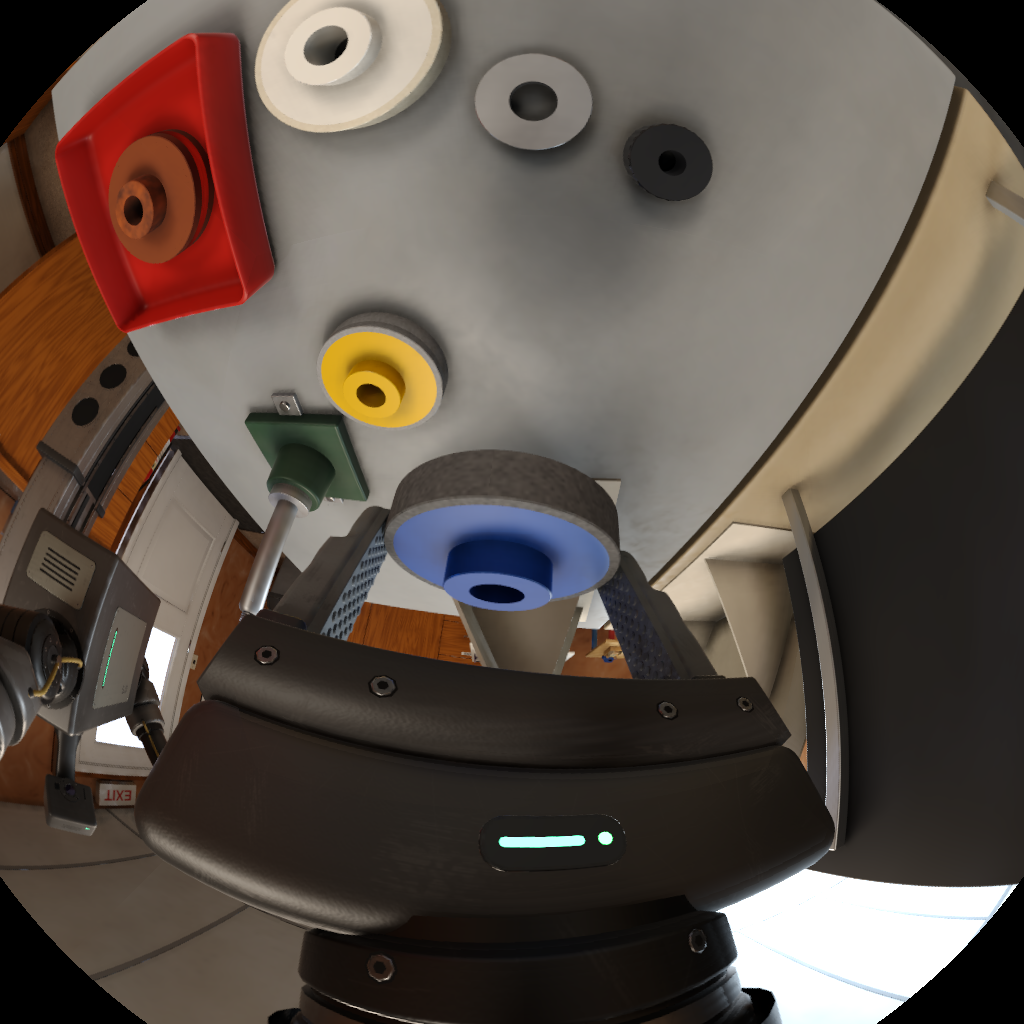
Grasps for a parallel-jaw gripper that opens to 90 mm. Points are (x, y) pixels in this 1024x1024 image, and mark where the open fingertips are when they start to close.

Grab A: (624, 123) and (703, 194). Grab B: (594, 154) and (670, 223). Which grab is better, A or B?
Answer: A

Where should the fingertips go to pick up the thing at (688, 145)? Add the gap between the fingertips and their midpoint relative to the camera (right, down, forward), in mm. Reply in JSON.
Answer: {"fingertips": [[648, 213], [678, 106]], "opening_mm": 60, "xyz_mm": [69, -160, 109]}

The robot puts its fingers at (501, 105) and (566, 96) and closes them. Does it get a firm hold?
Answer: No

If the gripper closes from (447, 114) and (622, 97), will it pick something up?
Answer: Yes

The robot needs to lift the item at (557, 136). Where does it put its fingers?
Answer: [[461, 131], [611, 80]]

